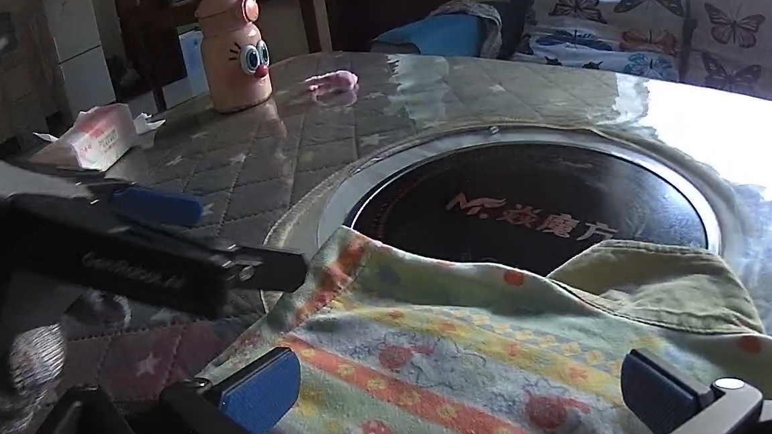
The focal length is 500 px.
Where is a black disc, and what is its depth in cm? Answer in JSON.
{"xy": [521, 205], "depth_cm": 32.7}
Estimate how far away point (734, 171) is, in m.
0.341
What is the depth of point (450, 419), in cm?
16.2
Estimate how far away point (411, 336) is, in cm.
20.0
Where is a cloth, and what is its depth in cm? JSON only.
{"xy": [443, 374], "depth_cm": 18.0}
